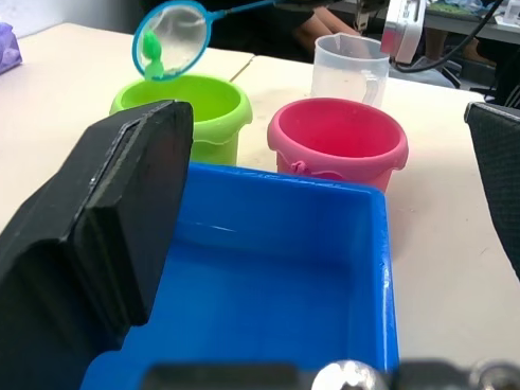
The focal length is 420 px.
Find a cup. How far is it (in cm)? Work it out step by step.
Position in the image: (351, 68)
Edges: (313, 62), (388, 74)
Apparent size = sqrt((388 - 313)^2 + (74 - 62)^2) = 76 px
Real size: about 8.5 cm
Depth = focal length * real size / apparent size = 420 * 8.5 / 76 = 47.0 cm
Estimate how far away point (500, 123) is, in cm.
8.5
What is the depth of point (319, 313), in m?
0.28
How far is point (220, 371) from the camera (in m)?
0.04
